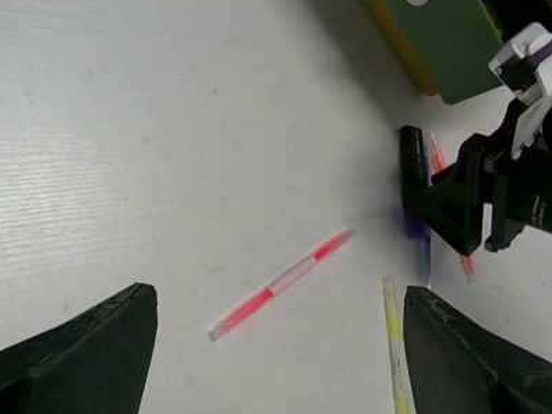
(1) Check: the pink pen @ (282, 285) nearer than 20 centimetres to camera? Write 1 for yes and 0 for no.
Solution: 0
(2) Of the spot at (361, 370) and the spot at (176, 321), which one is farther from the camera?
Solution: spot at (361, 370)
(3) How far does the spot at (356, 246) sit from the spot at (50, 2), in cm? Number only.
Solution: 28
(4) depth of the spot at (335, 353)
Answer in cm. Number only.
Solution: 42
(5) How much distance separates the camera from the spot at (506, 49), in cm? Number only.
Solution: 35
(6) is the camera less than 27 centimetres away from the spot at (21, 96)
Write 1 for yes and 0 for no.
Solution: 0
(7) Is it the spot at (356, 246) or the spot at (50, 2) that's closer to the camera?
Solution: spot at (50, 2)
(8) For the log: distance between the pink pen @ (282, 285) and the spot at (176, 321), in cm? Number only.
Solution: 9
